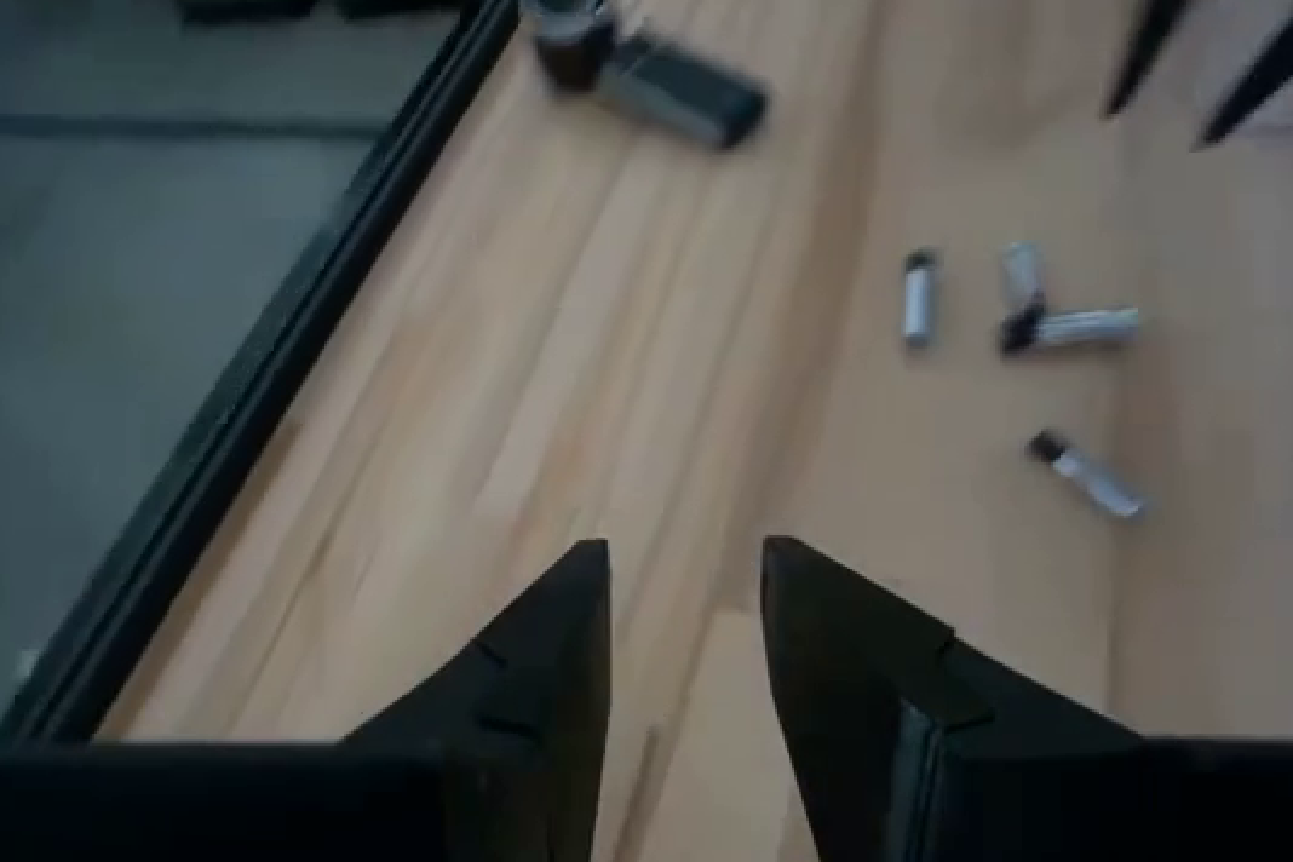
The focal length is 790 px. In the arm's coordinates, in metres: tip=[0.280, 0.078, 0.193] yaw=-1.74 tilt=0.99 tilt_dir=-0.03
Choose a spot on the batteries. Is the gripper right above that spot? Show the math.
Batteries: at (1088, 473)
Going straight down, the gripper lands at: (754, 825)
Offset right in the image ≈ 0.138 m
Offset up in the image ≈ 0.113 m
Image right, in the arm's axes = (cos(yaw), sin(yaw)) = (cos(-1.74), sin(-1.74)) = (-0.168, -0.986)
Image up, in the arm's axes = (-sin(yaw), cos(yaw)) = (0.986, -0.168)
Move = offset right · image right + offset up · image up = 0.138 · (-0.168, -0.986) + 0.113 · (0.986, -0.168) = (0.088, -0.155) m
New position = tip + move = (0.280, 0.078) + (0.088, -0.155) = (0.368, -0.077) m
Distance to move = √(0.088² + (-0.155)²) = 0.178 m
Lined up (within 0.02 m)? 0.178 ≥ 0.02, so no
